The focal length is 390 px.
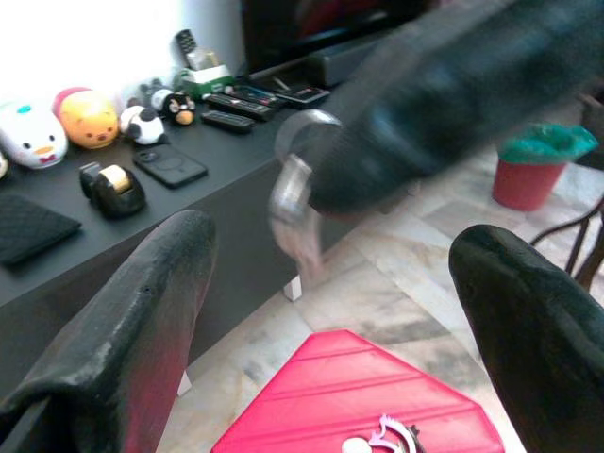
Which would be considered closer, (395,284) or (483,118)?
(483,118)

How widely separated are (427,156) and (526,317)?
37mm

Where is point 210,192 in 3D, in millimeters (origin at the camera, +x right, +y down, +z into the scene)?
(-150, -56, 626)

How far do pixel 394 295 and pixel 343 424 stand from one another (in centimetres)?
74.4

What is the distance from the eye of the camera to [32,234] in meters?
0.518

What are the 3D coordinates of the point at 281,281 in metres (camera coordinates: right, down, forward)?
(-0.049, 0.128, 0.884)

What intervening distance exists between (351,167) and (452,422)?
1.494 ft

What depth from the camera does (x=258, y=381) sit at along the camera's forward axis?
94.4 cm

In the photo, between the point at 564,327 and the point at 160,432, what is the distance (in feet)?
0.240

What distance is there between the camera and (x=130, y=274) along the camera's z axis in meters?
0.067

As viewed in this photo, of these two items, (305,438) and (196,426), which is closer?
(305,438)

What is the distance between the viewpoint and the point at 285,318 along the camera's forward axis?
1096 millimetres

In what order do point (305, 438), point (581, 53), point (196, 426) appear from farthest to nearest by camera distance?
1. point (196, 426)
2. point (305, 438)
3. point (581, 53)

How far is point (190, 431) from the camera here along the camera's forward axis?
857 millimetres

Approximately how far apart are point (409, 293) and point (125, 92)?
92.7 cm

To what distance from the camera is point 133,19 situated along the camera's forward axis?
816mm

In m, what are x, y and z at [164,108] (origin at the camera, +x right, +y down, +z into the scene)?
(-0.304, -0.261, 0.841)

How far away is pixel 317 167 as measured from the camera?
0.288ft

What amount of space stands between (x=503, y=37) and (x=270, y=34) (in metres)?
0.937

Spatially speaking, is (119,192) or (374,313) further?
(374,313)

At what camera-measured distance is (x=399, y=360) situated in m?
0.506

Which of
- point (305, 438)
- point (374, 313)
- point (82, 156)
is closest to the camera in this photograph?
point (305, 438)

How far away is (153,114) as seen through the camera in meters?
0.760
